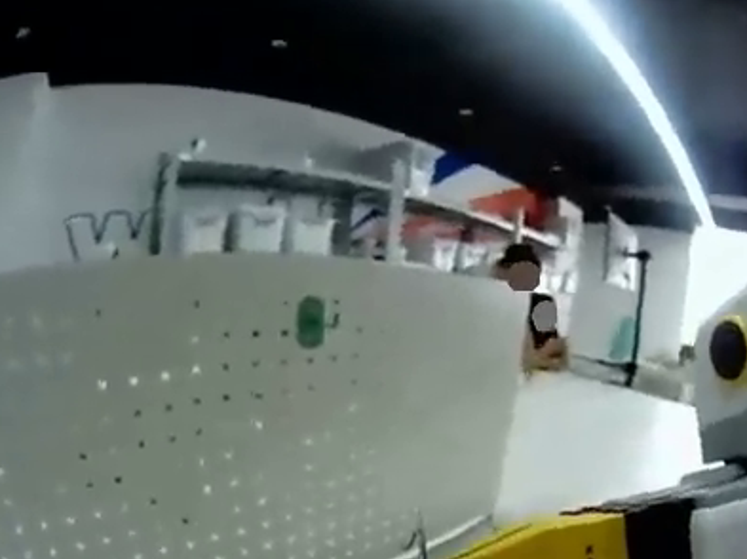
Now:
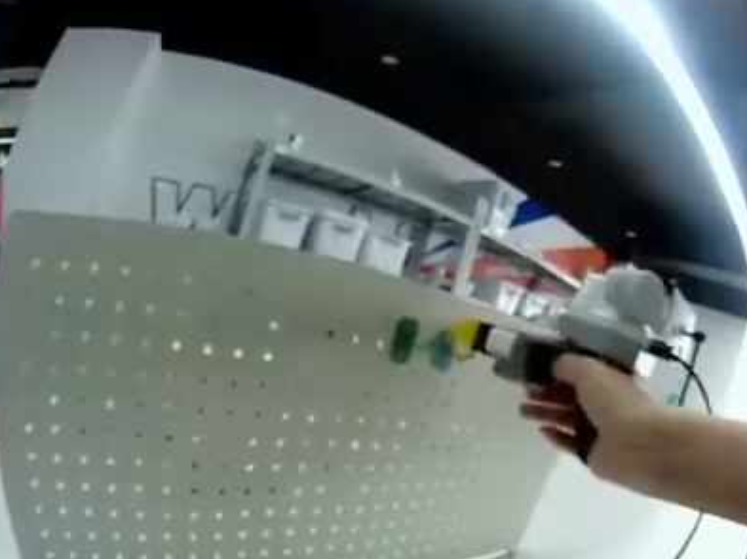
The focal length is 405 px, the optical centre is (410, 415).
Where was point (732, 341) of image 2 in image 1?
[679, 256]
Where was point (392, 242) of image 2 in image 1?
[316, 223]
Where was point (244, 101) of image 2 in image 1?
[142, 118]
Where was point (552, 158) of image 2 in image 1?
[461, 107]
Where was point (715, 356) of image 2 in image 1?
[663, 273]
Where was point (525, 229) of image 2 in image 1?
[448, 182]
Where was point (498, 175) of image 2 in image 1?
[409, 135]
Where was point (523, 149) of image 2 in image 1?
[431, 104]
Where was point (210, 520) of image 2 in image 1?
[180, 553]
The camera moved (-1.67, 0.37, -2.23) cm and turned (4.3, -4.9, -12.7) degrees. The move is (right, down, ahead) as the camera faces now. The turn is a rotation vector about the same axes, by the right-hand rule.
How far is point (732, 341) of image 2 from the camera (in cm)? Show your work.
Match in image 1: (679, 256)
Lens distortion: too large to triangulate
Depth: about 413.9 cm
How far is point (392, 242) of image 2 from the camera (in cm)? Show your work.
Match in image 1: (316, 223)
Lens distortion: too large to triangulate
Depth: about 229.9 cm
